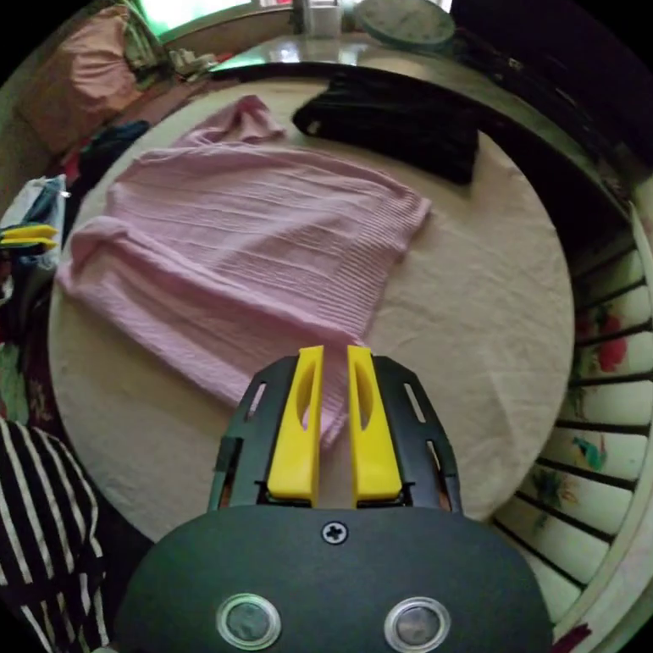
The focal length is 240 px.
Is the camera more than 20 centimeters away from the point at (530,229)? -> Yes.
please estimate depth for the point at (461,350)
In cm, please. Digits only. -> 24.1
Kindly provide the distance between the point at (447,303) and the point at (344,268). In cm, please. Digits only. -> 12.7
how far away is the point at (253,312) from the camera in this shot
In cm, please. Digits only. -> 24.4
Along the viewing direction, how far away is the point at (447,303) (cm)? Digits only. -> 25.5
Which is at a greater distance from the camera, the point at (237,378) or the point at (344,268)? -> point at (344,268)
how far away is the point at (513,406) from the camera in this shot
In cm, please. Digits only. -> 22.2
